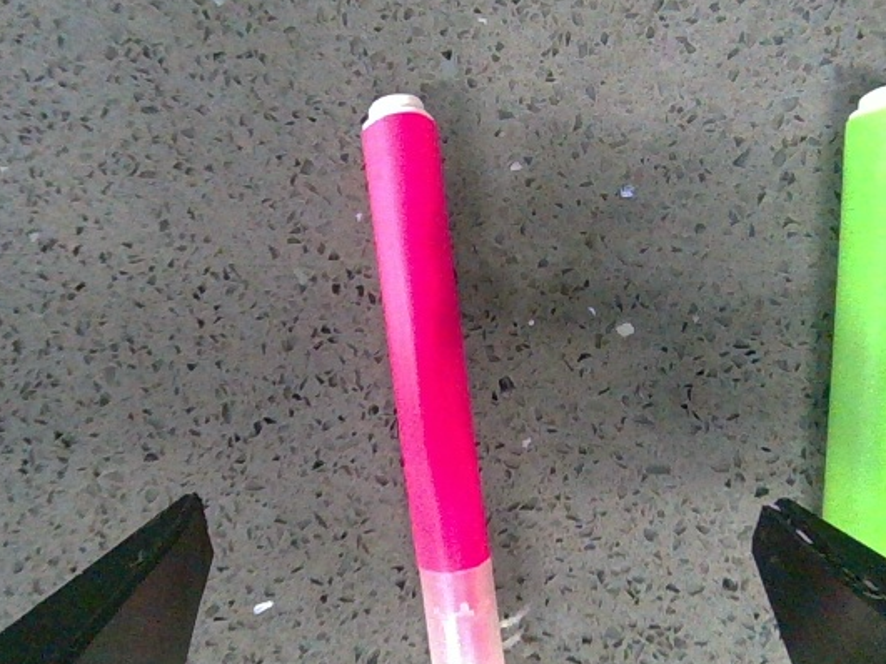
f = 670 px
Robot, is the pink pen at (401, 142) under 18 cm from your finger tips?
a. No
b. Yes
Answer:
b. Yes
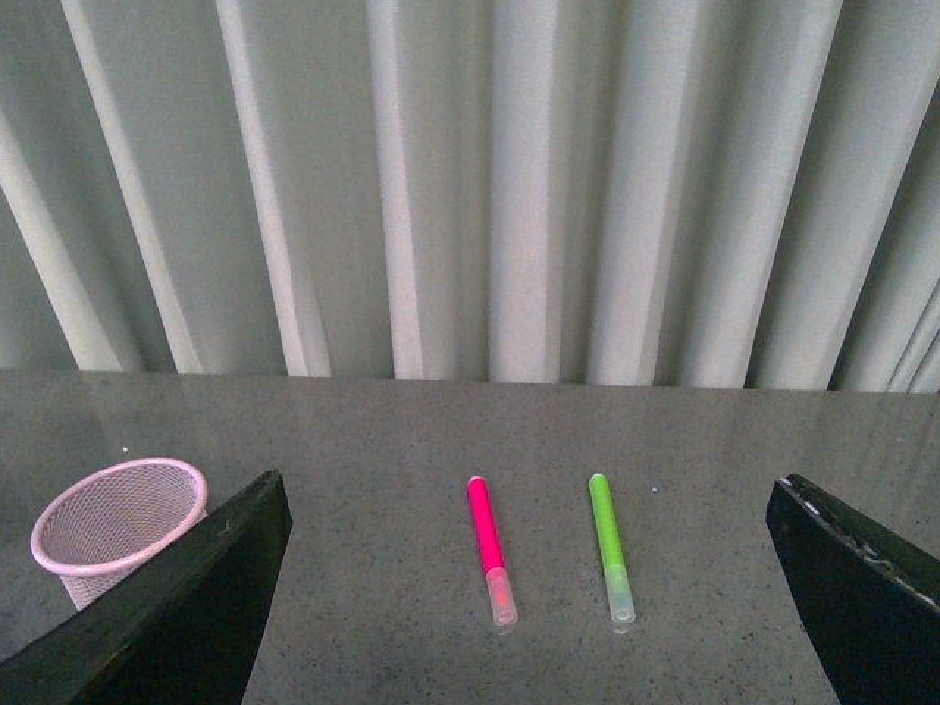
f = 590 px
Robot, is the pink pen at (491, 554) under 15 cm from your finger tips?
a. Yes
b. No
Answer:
b. No
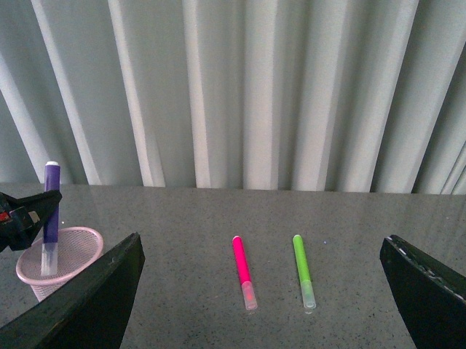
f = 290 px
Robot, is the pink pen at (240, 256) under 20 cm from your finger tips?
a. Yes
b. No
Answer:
b. No
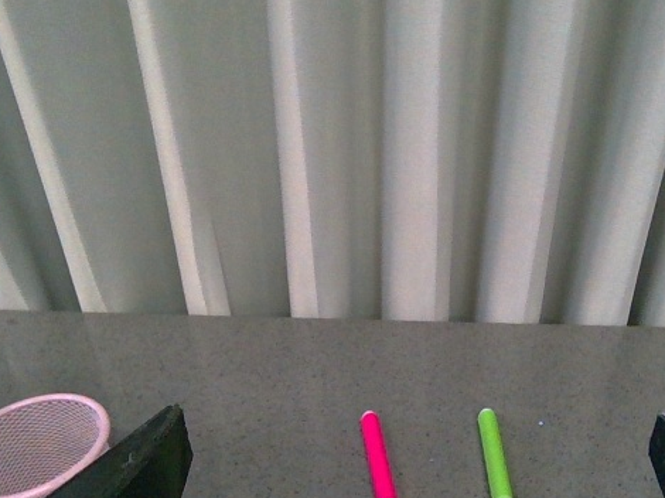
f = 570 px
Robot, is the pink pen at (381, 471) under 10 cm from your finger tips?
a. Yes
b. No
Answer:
b. No
